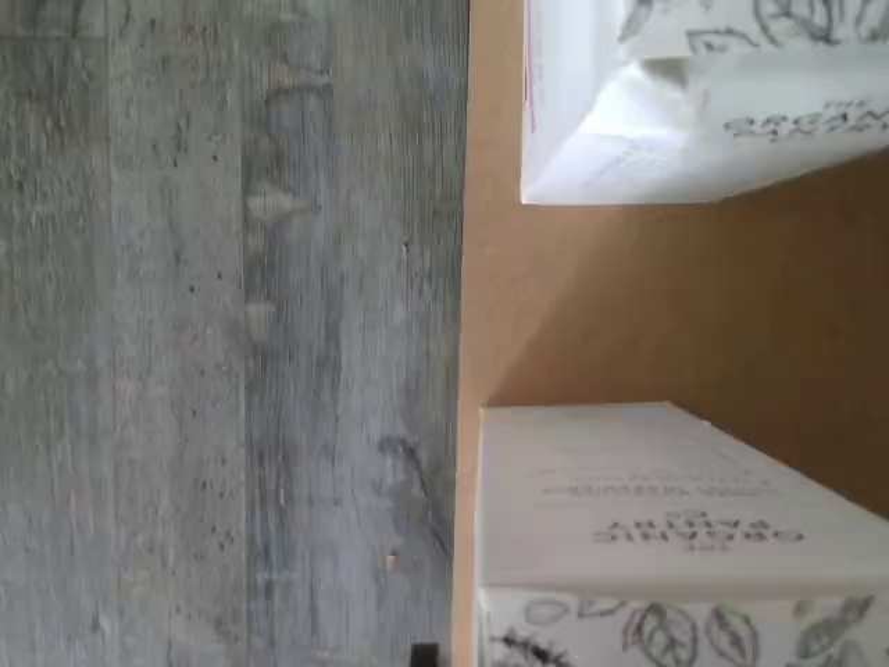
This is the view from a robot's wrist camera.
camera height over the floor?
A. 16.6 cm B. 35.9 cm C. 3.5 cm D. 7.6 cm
B. 35.9 cm
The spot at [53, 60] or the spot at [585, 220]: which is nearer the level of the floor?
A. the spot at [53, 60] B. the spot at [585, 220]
A. the spot at [53, 60]
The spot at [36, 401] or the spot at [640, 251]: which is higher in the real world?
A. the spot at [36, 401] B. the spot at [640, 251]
B. the spot at [640, 251]
